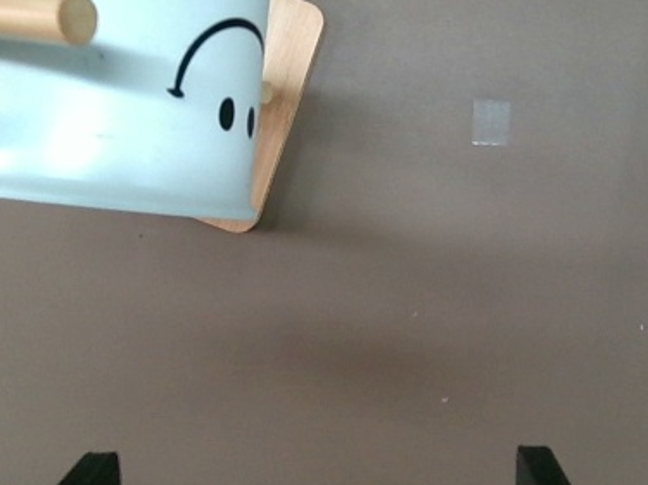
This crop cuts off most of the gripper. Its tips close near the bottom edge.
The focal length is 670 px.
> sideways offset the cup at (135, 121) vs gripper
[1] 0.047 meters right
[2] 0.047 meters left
[2]
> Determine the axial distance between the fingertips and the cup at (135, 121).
0.009 meters
